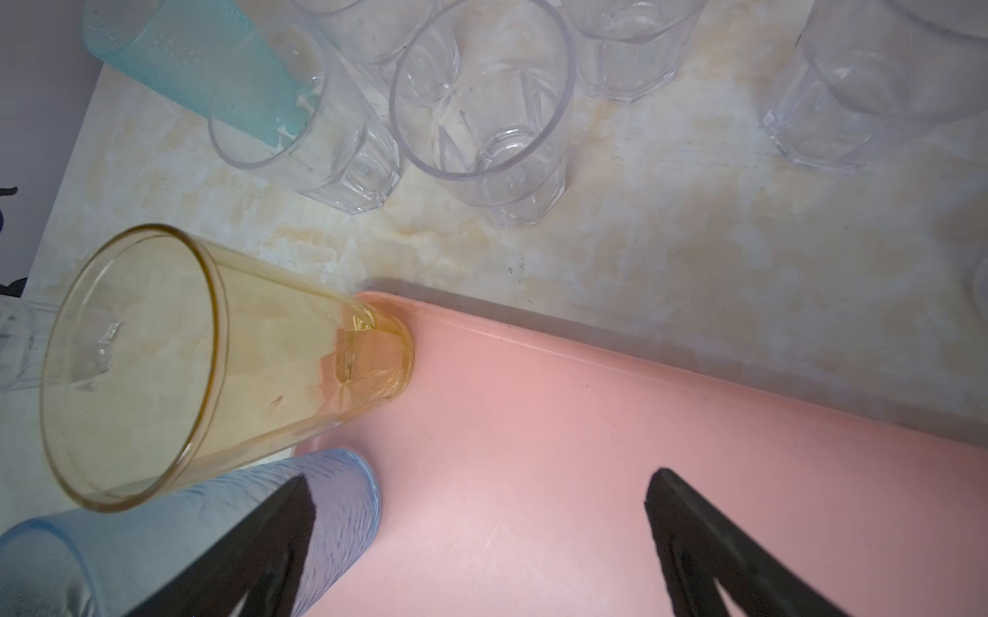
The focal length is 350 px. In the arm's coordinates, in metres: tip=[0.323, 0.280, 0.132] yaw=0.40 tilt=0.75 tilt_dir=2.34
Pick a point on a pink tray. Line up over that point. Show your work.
Pink tray: pixel (523, 440)
Going straight down, the gripper lands at: (540, 430)
Error right in the image ~ -0.010 m
Error up in the image ~ -0.006 m
Image right, in the arm's axes = (cos(yaw), sin(yaw)) = (cos(0.40), sin(0.40)) = (0.921, 0.389)
Image up, in the arm's axes = (-sin(yaw), cos(yaw)) = (-0.389, 0.921)
Move = error right * image right + error up * image up = -0.010 * (0.921, 0.389) + (-0.006) * (-0.389, 0.921) = (-0.007, -0.009) m
Goal = tip + move = (0.323, 0.280) + (-0.007, -0.009) = (0.316, 0.271) m
Distance to move = sqrt((-0.007)**2 + (-0.009)**2) = 0.011 m
Lined up to begin with (within 0.02 m)? 0.011 < 0.02, so yes
